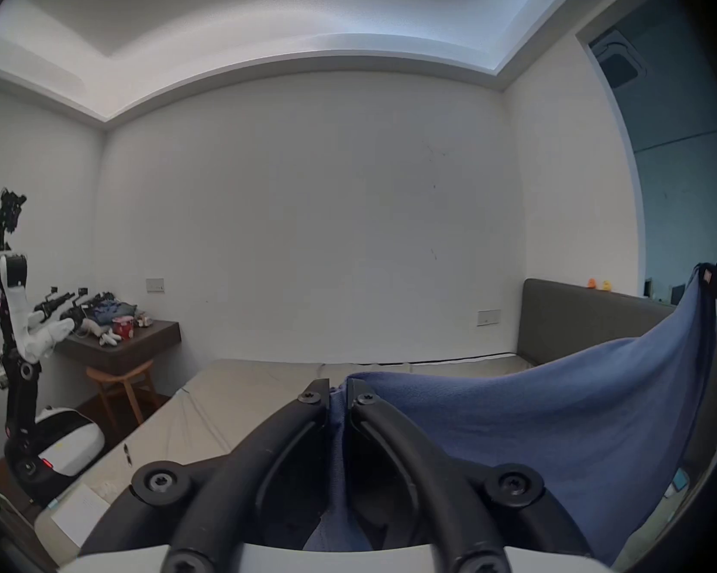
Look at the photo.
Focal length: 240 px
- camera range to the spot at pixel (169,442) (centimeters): 59.1
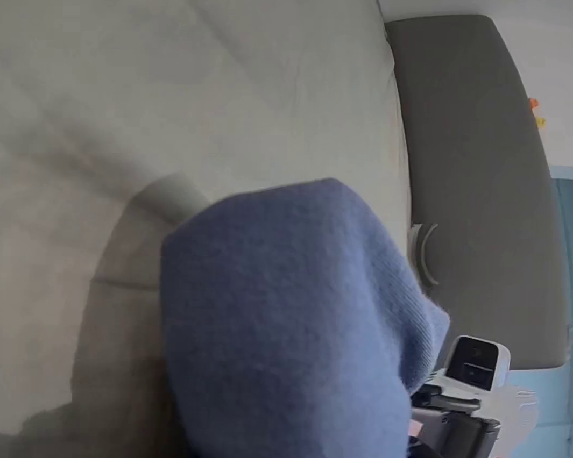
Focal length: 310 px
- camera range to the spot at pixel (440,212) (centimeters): 85.6
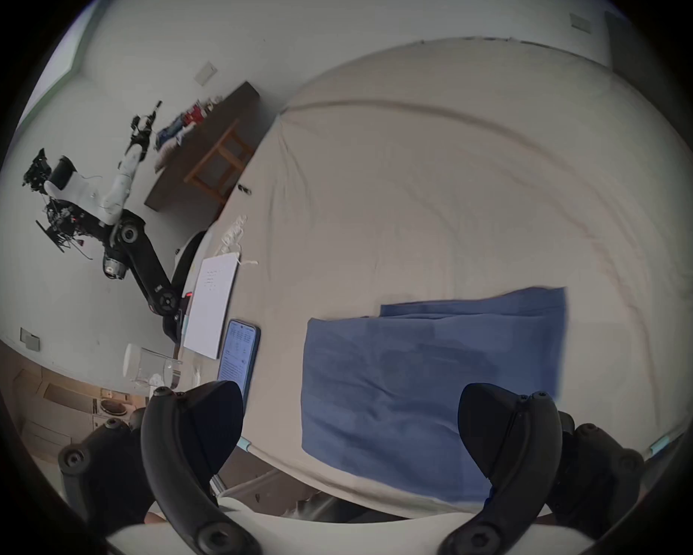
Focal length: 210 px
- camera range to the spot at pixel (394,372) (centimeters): 18.7
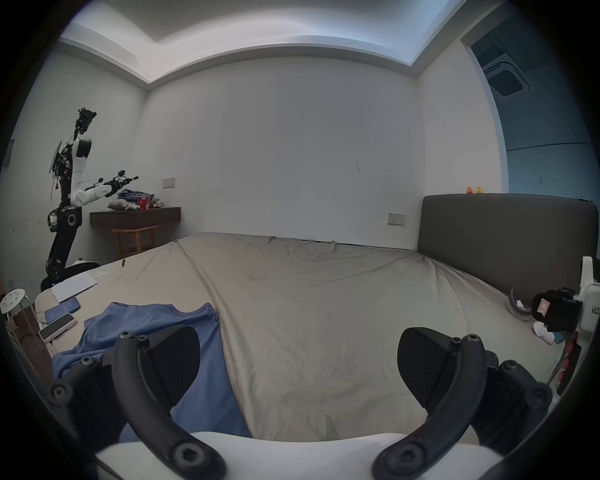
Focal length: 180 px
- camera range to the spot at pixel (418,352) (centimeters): 6.0
